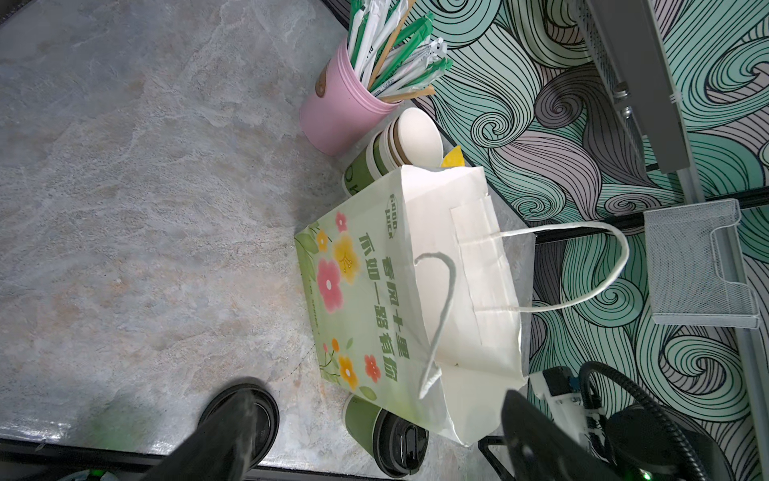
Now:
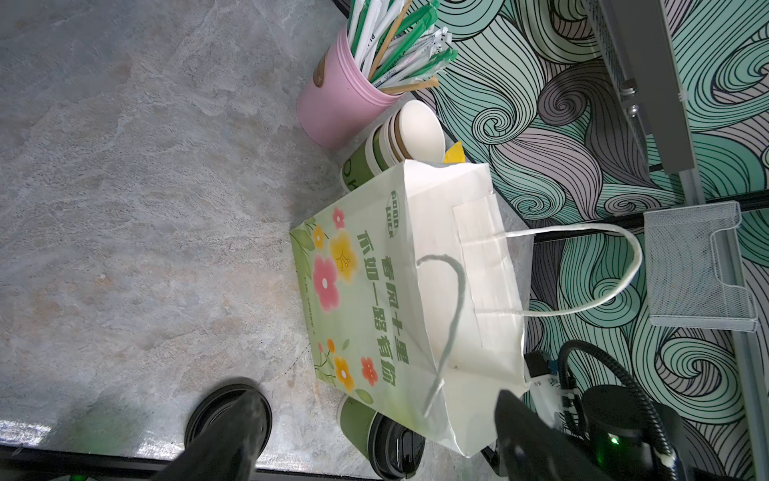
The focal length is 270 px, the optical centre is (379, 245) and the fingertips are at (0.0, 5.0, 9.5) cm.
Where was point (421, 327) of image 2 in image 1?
[420, 322]
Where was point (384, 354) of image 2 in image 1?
[386, 351]
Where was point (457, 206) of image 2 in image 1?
[455, 208]
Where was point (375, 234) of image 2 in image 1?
[375, 235]
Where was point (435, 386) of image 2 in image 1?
[431, 375]
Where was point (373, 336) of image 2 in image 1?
[375, 334]
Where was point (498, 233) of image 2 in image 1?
[494, 232]
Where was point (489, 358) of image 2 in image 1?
[488, 355]
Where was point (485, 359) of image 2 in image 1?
[484, 356]
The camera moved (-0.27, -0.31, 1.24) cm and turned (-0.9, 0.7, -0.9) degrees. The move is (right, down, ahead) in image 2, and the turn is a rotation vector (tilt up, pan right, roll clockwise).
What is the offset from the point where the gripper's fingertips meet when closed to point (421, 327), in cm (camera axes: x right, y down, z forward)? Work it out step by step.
Same point in image 1: (420, 322)
Lens distortion: small
Corrected for the turn = (420, 322) rotated by (0.9, -0.7, 0.9) degrees = (415, 318)
Parallax in y = 318 - 327 = -9 px, too small to triangulate
Estimated depth: about 19.4 cm
Right of the camera: about 3.0 cm
Down from the camera: about 5.5 cm
From the fingertips = (right, down, depth) - fingertips = (3.0, 5.5, 19.4) - (0.0, 5.0, 9.5) = (3.0, 0.5, 9.9) cm
Would closing now pinch that exact spot? no
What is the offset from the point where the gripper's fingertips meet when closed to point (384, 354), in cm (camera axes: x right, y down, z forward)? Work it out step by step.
Same point in image 1: (386, 351)
Lens distortion: small
Corrected for the turn = (386, 351) rotated by (0.9, -0.7, 0.9) degrees = (381, 346)
Parallax in y = 346 - 354 = -8 px, too small to triangulate
Estimated depth: about 24.6 cm
Right of the camera: about 0.5 cm
Down from the camera: about 9.3 cm
From the fingertips = (right, down, depth) - fingertips = (0.5, 9.3, 24.6) - (0.0, 5.0, 9.5) = (0.5, 4.3, 15.1) cm
Would closing now pinch that exact spot? no
